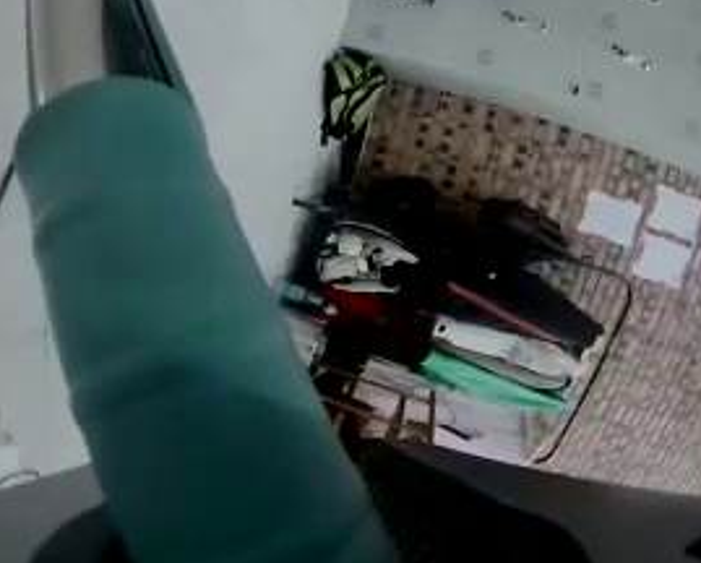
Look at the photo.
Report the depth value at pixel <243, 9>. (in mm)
Around 765 mm.
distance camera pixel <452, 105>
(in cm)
Around 182.8 cm.
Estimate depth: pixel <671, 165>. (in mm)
Around 1690 mm.
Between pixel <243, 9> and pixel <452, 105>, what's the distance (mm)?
Around 1329 mm.
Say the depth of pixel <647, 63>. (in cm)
Around 126.6 cm.
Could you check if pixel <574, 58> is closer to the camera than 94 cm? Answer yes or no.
No.
